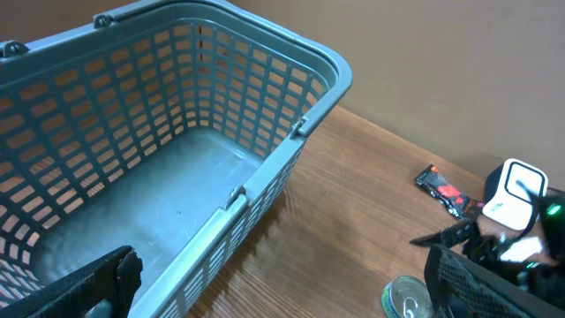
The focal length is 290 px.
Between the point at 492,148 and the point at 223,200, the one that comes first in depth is the point at 223,200.
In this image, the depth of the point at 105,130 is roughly 41.0 cm.
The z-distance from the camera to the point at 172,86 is 48.6 cm.
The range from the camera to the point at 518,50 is 52.8 cm.
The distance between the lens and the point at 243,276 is 44.9 cm.
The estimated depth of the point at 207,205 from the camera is 48.8 cm.
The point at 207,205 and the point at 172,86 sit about 21.1 cm from each other.
